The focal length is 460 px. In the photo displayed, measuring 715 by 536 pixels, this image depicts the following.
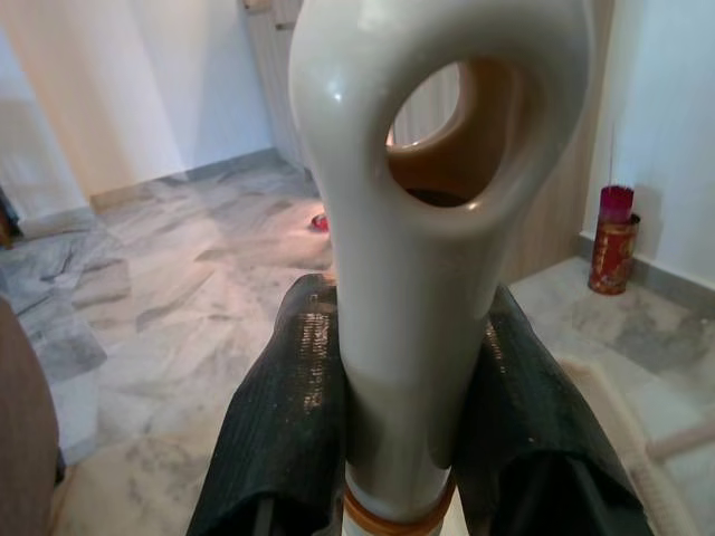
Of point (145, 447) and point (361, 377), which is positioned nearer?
point (361, 377)

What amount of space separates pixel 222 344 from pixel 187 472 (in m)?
0.40

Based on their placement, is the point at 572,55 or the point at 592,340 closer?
the point at 572,55

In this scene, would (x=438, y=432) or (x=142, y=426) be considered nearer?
(x=438, y=432)

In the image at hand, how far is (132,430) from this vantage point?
107.3 centimetres

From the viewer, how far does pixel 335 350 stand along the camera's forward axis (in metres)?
0.07

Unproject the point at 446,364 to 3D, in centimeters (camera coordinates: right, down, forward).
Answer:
(1.1, 1.3, 6.1)

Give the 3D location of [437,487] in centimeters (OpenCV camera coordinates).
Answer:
(1.3, 3.8, 7.9)

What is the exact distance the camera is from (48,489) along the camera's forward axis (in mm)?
852

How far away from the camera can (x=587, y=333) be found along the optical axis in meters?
1.15

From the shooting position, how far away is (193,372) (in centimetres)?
121.3

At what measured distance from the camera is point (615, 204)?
1154mm

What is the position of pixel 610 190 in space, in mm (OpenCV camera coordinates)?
(637, -194, 1164)

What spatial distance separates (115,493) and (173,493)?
0.422 ft

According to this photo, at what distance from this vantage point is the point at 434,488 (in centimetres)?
7.8

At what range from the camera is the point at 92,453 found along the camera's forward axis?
103.2 cm

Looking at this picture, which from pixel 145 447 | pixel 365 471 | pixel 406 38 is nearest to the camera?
pixel 406 38

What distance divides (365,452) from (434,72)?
0.06 metres

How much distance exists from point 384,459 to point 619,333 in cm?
124.6

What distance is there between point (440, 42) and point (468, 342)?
38 mm

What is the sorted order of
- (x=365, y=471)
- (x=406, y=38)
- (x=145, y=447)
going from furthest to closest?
(x=145, y=447) > (x=365, y=471) > (x=406, y=38)

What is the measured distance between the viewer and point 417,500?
7.8 centimetres

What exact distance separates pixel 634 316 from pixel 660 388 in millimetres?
251
